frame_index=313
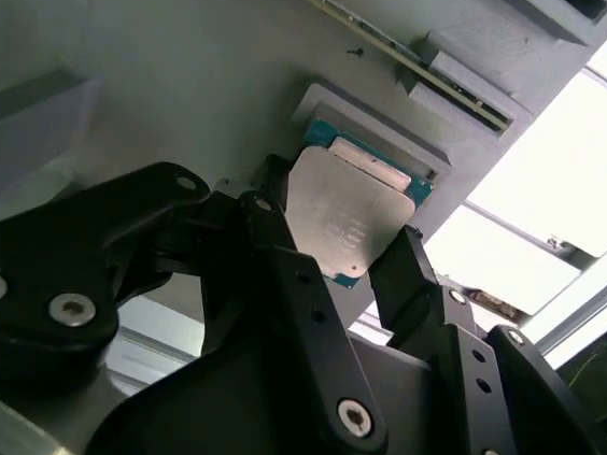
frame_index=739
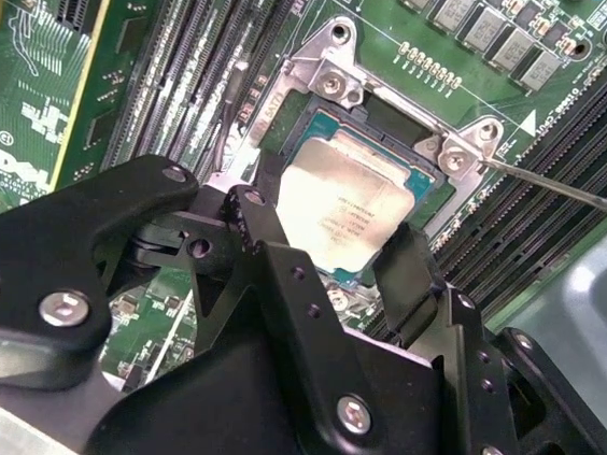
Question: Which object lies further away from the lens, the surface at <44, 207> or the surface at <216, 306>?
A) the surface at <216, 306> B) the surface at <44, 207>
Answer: A

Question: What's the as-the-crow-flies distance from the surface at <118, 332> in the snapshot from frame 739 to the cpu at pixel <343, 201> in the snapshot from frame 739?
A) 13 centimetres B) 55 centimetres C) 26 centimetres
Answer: A

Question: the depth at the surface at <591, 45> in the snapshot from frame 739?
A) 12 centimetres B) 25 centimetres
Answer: A

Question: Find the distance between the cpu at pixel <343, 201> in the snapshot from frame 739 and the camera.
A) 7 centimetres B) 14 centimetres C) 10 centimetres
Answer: B

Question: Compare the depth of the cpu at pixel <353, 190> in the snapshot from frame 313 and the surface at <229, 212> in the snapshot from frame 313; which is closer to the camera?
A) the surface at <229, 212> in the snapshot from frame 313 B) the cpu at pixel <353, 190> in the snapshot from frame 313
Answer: A

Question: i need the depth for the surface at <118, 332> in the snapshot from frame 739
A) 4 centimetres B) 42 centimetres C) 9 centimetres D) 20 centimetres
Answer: D

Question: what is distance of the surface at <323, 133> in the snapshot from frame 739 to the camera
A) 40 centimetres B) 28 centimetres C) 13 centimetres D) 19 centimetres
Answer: C

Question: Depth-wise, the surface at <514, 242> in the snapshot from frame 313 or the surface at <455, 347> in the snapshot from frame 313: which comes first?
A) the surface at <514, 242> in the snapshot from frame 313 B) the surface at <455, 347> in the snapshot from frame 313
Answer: B

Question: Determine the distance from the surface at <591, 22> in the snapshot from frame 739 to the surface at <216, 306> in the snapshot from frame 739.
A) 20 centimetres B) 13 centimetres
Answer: B

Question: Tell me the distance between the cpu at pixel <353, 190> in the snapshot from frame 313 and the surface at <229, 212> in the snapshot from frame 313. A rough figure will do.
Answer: 4 centimetres

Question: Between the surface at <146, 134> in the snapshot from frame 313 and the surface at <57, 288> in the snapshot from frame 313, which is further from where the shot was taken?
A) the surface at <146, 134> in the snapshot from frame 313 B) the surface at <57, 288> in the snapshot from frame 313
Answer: A

